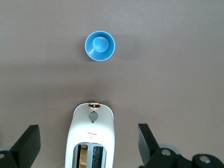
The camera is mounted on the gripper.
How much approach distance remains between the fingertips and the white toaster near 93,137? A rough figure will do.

12in

